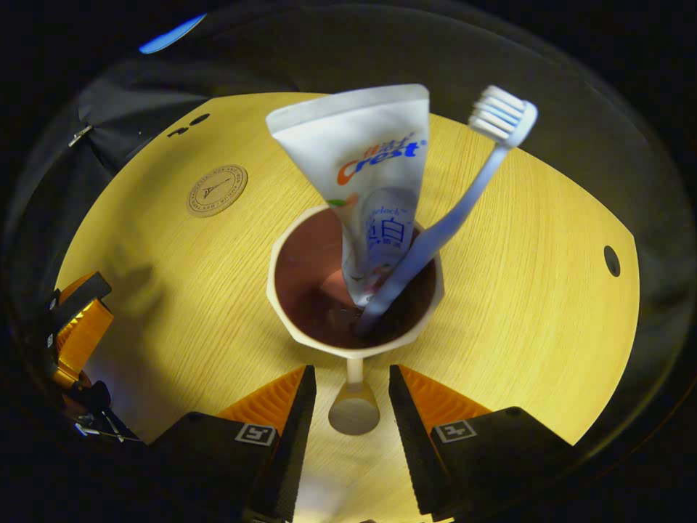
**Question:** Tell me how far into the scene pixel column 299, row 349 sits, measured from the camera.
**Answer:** About 18 cm.

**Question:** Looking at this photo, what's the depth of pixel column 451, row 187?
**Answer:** About 23 cm.

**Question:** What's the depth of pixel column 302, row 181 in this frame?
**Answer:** About 25 cm.

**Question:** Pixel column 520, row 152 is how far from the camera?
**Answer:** About 25 cm.

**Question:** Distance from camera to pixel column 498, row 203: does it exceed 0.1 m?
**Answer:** Yes.

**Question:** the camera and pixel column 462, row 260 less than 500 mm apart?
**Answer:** Yes.

